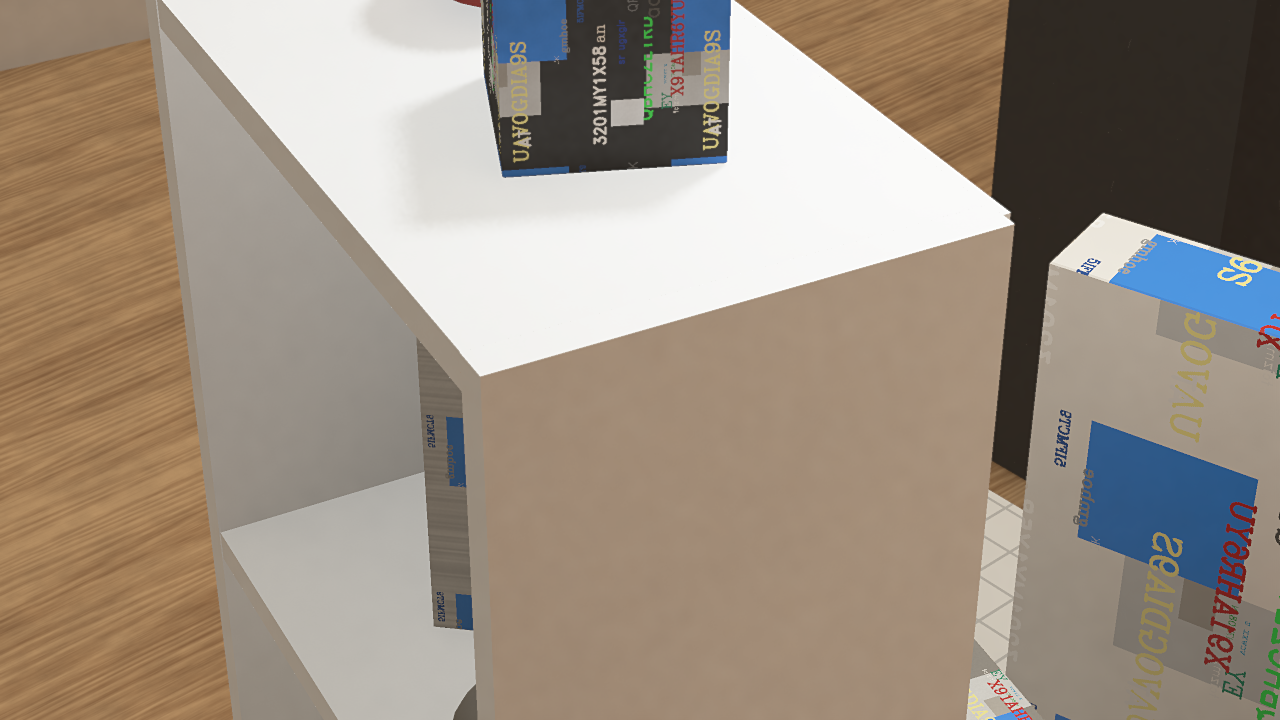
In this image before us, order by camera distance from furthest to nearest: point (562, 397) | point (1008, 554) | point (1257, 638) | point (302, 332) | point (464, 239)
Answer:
point (1008, 554) > point (1257, 638) > point (302, 332) > point (464, 239) > point (562, 397)

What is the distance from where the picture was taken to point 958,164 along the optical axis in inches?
138.58

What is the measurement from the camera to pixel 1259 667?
1.181 m

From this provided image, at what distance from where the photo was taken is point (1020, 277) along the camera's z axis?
2.753 meters

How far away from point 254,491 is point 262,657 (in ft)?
0.296

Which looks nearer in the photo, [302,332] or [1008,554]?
[302,332]

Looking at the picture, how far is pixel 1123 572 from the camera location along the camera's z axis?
1.203 m

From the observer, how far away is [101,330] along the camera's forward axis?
315.3cm

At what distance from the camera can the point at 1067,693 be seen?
126.2 cm

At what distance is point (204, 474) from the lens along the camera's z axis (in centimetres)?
103.8

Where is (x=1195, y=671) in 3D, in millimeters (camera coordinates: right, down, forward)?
(274, 153, 1205)

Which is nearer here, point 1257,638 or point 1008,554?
point 1257,638

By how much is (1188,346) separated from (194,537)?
1.846 m

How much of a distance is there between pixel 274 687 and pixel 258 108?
1.178ft

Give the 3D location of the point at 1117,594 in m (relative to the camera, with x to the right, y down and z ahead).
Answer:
(0.236, 0.116, 1.211)

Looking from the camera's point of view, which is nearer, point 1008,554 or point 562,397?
point 562,397

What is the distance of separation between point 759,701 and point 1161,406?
0.396 meters

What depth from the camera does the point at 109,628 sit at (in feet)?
8.709

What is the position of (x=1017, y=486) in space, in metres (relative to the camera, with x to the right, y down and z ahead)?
(0.443, 0.148, 2.870)

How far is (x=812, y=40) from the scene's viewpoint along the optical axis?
3.856 metres

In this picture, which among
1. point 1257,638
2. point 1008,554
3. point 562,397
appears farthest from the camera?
point 1008,554

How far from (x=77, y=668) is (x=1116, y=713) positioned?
1.598m

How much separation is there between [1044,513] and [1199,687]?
0.114 metres
